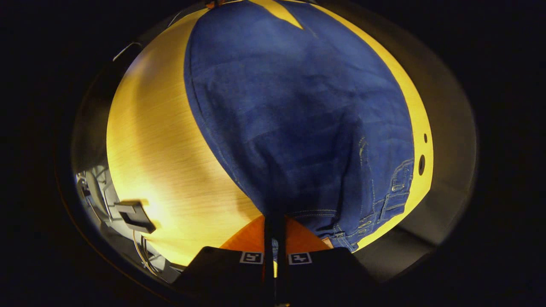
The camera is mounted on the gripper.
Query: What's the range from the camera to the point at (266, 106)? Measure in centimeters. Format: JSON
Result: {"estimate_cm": 12.0}
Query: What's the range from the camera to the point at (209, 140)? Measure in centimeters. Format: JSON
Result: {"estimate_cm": 11.6}
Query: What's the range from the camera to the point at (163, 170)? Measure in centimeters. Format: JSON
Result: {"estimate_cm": 11.9}
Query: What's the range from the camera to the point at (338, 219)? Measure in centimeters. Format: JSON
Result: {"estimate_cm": 13.9}
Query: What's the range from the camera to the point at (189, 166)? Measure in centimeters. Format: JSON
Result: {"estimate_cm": 12.2}
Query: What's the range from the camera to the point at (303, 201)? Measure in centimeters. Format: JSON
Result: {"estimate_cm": 13.2}
